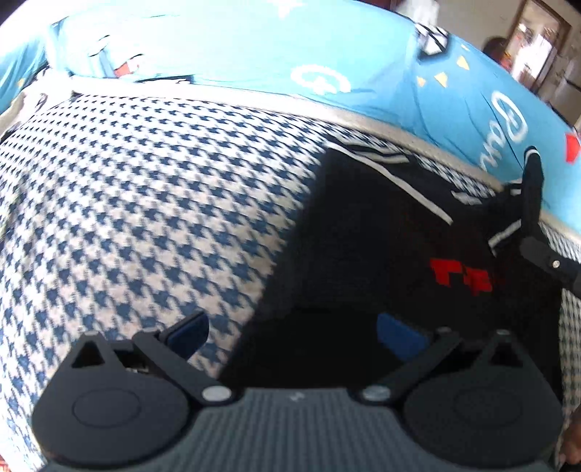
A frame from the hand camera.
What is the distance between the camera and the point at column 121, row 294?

Close to 173mm.

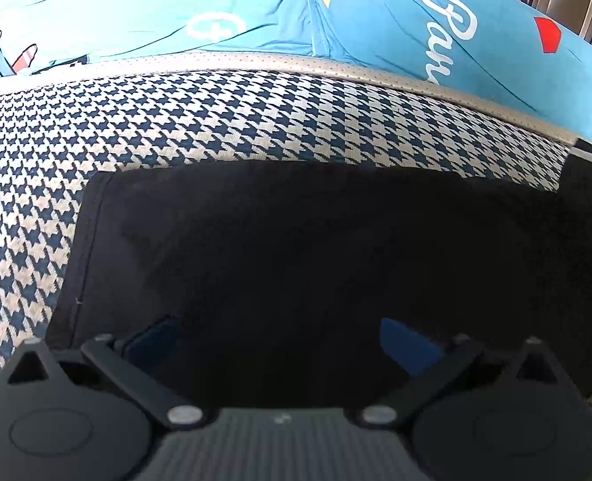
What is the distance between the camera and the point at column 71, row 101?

Close to 300mm.

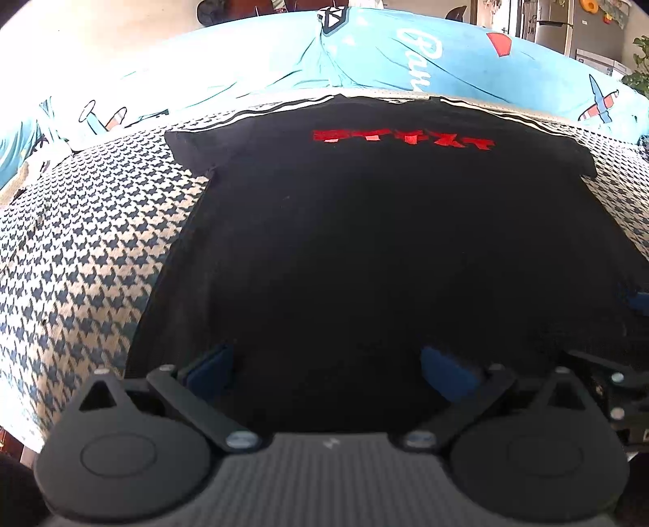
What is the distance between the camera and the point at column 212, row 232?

Close to 214mm.

